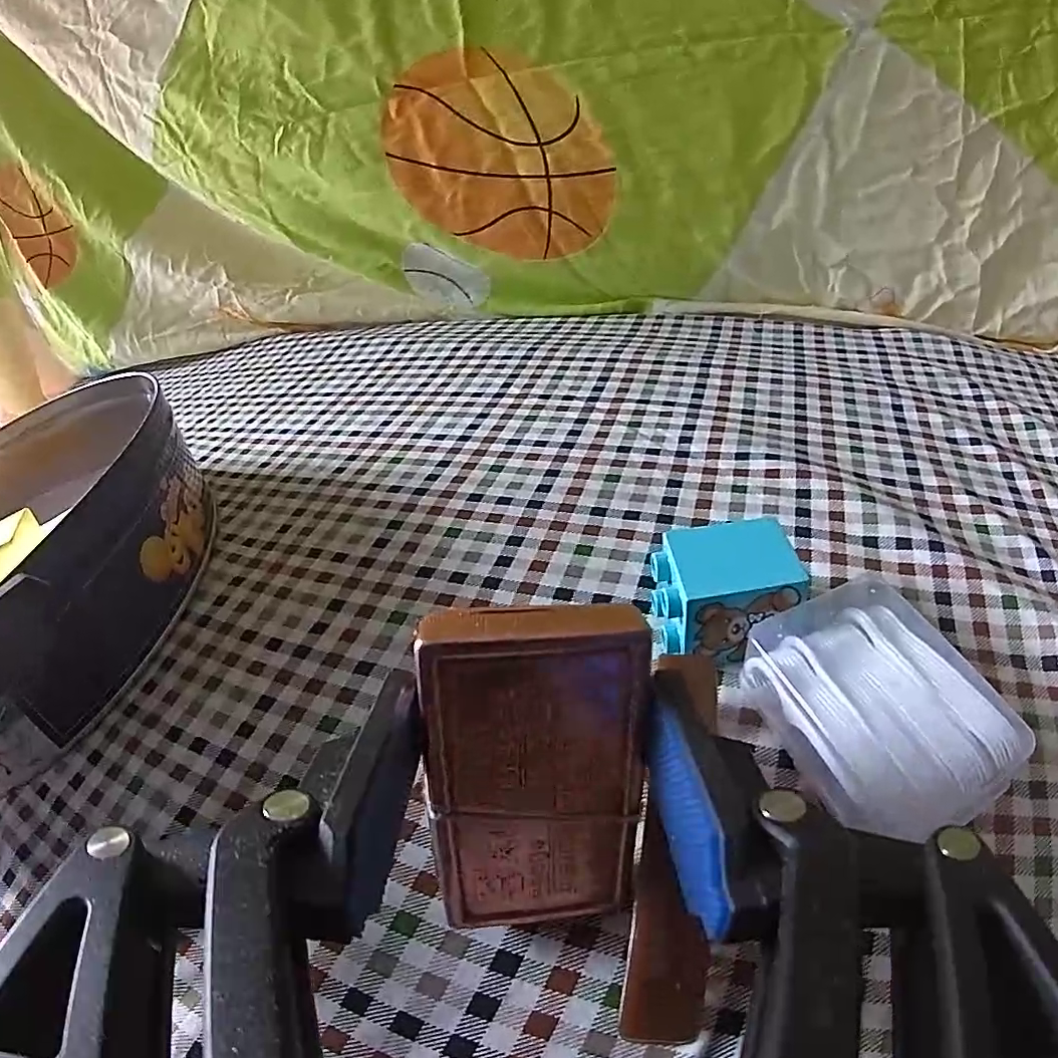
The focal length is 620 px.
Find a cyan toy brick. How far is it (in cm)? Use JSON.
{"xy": [724, 578], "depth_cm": 16.7}
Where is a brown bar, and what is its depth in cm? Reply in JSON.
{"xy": [669, 950], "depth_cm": 10.2}
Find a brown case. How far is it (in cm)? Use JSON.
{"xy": [534, 700], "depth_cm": 10.8}
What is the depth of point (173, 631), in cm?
22.2
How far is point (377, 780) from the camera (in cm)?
8.5
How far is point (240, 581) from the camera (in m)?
0.243
